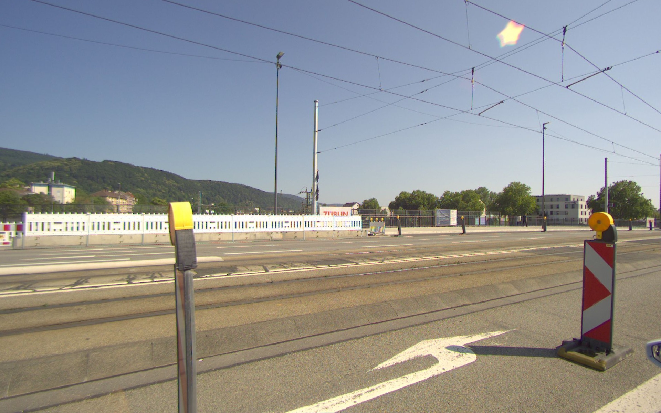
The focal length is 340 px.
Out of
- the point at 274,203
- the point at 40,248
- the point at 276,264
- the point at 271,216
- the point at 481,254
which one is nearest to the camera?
the point at 276,264

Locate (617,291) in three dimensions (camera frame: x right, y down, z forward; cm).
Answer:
(530, 148, 632)

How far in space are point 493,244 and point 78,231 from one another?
1780 cm

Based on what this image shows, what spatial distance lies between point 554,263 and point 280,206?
22970 millimetres

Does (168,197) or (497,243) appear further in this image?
(497,243)

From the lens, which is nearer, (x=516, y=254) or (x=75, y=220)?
(x=516, y=254)

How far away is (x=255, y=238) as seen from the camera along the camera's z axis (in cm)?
1921

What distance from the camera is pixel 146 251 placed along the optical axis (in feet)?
40.2

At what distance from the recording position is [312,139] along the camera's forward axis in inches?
1003

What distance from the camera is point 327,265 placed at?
774 cm

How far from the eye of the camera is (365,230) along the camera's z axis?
2722 centimetres

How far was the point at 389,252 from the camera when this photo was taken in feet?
34.2

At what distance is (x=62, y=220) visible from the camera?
14951mm

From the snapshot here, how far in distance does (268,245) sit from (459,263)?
8.31 metres

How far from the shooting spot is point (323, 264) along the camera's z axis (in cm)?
787

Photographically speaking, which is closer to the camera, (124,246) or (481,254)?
(481,254)

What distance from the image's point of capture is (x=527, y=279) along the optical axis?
6676 mm

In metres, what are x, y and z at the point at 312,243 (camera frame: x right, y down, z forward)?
(-0.94, 1.53, 15.49)

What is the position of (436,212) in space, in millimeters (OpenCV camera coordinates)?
(11666, 427, 38241)

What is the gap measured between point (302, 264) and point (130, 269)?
360 cm

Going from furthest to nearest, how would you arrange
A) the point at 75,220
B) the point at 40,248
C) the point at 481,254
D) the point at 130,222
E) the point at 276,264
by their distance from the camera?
1. the point at 130,222
2. the point at 75,220
3. the point at 40,248
4. the point at 481,254
5. the point at 276,264

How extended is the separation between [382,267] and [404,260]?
121 cm

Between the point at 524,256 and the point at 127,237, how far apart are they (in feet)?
54.2
